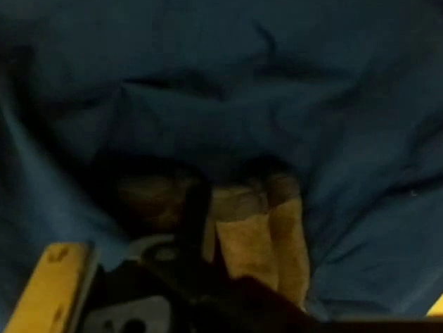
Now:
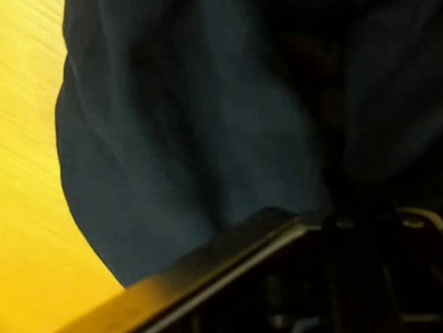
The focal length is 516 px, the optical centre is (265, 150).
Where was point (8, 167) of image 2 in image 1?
out of view
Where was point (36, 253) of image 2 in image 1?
out of view
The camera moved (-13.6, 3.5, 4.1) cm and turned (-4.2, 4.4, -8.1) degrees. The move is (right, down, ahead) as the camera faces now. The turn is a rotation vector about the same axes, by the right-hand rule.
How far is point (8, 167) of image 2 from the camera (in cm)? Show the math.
Match in image 1: out of view, so can't triangulate
Depth by eye ≈ 34.9 cm
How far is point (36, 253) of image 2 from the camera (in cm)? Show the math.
Match in image 1: out of view, so can't triangulate
Depth by eye ≈ 39.1 cm
